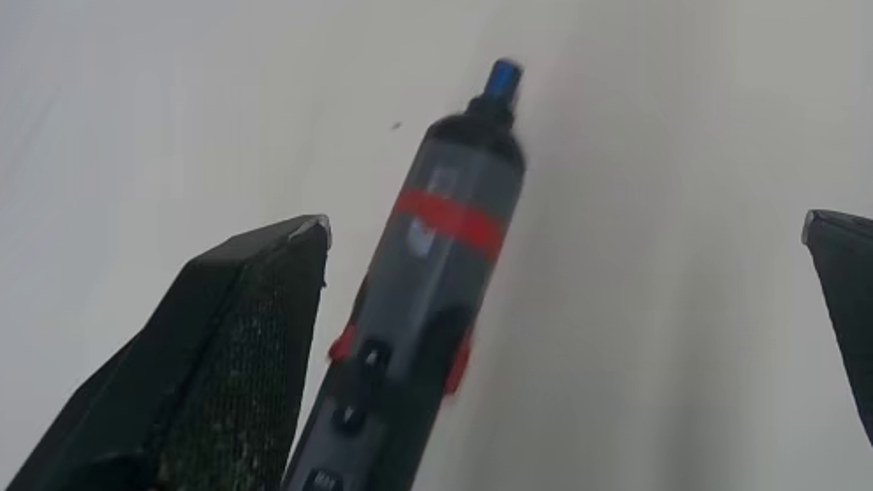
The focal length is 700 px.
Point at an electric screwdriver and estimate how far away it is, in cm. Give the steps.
Pixel: (400, 354)
Edges: (351, 315), (465, 362)
Size in the image = √((465 - 351)² + (362 - 315)²) = 123 px
True size ≈ 3.2 cm
Depth = focal length × true size / size in the image = 700 × 3.2 / 123 = 18.2 cm
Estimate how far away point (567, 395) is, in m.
0.20
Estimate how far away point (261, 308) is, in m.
0.08
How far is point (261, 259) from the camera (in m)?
0.08
